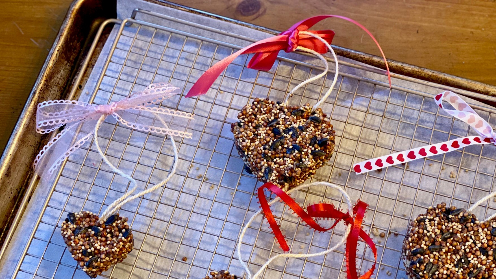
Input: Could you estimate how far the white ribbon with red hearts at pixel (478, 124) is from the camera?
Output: roughly 63.6 cm
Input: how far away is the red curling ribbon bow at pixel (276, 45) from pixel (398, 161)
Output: roughly 14.1 cm
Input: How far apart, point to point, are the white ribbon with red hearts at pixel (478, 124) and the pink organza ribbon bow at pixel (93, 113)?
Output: roughly 31.6 cm
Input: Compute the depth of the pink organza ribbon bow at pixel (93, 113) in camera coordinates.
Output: roughly 63.4 cm
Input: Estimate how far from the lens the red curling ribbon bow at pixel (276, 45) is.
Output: roughly 64.6 cm
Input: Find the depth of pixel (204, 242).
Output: roughly 63.3 cm
